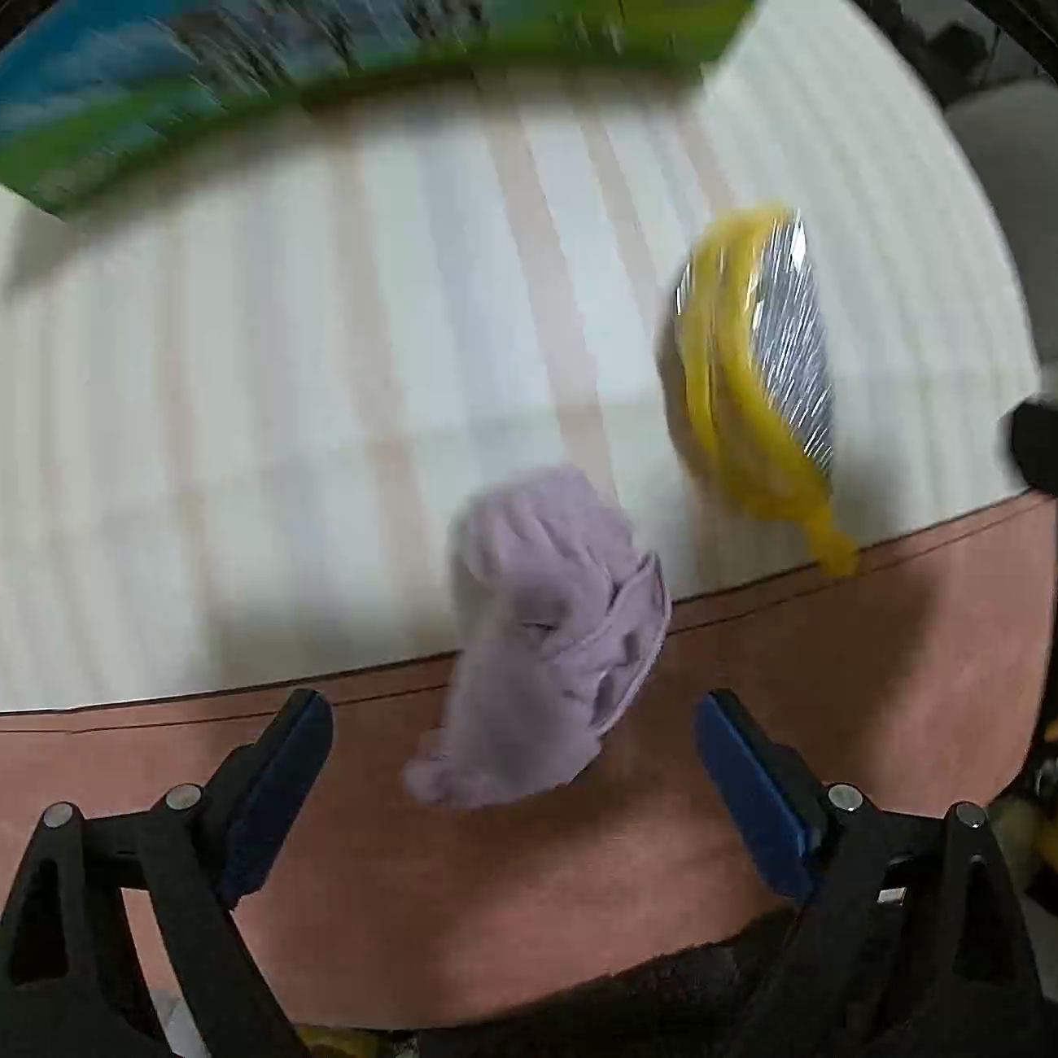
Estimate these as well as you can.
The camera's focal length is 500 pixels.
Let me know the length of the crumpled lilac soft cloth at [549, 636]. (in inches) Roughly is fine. About 4 in.
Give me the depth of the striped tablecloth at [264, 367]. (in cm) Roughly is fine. It's roughly 14 cm from the lens.
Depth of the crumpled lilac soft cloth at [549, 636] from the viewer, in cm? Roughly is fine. It's 12 cm away.
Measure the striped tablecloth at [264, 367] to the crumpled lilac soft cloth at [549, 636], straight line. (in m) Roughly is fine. Around 0.12 m, point to point.
